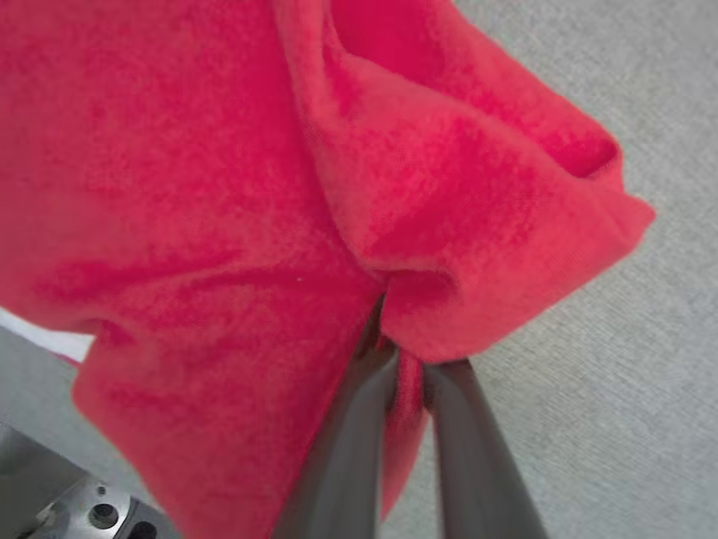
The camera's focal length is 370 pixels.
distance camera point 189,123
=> 122 mm
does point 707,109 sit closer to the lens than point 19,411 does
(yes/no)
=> yes
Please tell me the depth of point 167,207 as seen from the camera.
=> 124 mm
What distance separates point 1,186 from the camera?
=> 125 mm
